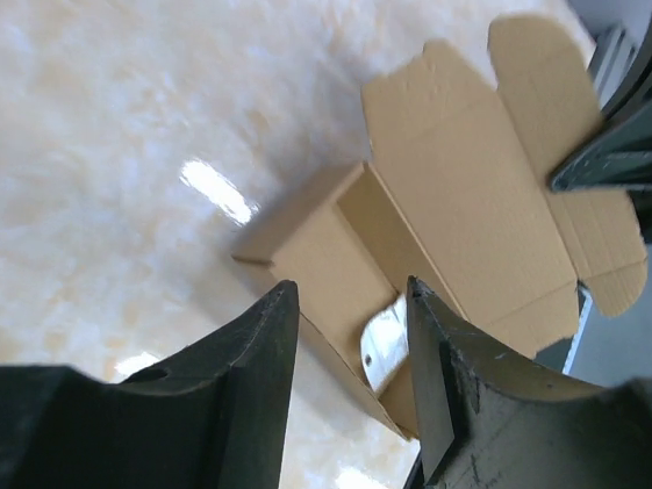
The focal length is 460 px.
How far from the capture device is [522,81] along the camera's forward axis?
26.3cm

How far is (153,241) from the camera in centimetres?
29.9

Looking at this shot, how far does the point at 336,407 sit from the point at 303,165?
0.189 metres

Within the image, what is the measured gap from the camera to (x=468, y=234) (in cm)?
32.0

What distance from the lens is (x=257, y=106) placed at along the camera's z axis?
340 mm

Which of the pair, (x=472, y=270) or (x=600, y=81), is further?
(x=600, y=81)

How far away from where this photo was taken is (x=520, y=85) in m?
0.264

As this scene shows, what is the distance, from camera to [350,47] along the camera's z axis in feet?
1.262

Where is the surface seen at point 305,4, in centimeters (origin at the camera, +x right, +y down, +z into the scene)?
(-1.7, -19.7, 36.6)

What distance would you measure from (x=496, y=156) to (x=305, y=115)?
5.99 inches

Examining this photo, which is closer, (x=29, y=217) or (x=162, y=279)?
(x=29, y=217)

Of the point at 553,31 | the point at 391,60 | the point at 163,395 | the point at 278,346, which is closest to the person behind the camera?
the point at 163,395

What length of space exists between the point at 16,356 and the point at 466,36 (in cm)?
46.6

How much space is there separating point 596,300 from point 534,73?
0.617ft

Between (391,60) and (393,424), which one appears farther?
(391,60)

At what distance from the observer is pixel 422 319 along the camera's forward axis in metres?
0.113

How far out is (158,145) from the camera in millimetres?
304

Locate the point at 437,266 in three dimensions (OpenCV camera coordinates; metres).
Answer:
(0.083, 0.016, 0.334)

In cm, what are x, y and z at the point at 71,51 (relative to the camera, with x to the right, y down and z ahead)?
(-15.7, -11.9, 28.3)

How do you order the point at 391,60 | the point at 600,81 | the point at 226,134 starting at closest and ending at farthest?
the point at 226,134 → the point at 391,60 → the point at 600,81

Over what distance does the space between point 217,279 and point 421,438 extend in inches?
8.86

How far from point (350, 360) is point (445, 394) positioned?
11.10 inches

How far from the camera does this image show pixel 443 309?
0.113 metres
